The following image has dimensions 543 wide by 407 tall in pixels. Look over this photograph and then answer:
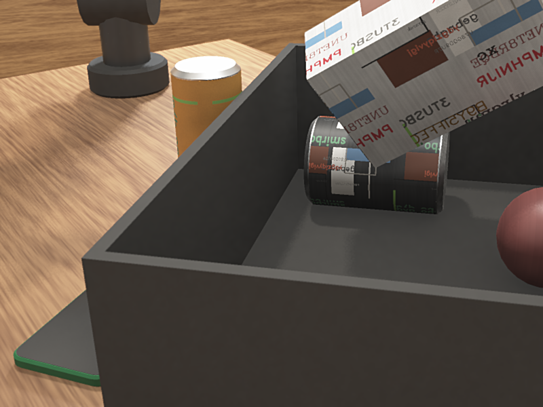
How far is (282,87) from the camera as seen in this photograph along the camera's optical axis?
2.181 ft

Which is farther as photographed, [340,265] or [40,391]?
[340,265]

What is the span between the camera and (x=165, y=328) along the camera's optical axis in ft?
1.191

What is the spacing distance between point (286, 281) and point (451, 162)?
408 mm

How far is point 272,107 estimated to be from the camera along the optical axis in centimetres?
63.7

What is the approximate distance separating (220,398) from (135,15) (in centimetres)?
66.9

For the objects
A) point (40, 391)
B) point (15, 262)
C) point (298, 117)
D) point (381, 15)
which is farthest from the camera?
point (298, 117)

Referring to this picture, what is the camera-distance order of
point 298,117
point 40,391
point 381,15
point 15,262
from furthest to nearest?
point 298,117 → point 15,262 → point 381,15 → point 40,391

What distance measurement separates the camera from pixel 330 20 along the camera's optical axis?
0.587 meters

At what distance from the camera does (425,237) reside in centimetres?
61.6

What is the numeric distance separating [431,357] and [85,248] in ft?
1.184

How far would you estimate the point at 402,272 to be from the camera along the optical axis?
0.568 meters

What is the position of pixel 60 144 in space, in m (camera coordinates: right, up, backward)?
(-0.222, 0.062, -0.838)

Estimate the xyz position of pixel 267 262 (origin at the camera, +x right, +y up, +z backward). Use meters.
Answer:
(-0.003, -0.043, -0.588)

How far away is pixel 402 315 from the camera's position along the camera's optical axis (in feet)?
1.077

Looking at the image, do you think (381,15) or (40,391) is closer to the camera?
(40,391)

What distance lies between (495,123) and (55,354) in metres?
0.412

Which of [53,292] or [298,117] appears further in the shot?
[298,117]

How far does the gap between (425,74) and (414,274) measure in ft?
0.460

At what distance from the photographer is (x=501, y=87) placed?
1.818ft

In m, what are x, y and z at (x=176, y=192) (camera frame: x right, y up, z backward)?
(-0.053, 0.006, -0.446)

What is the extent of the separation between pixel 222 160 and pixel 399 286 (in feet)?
0.725

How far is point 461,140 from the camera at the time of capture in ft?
2.286
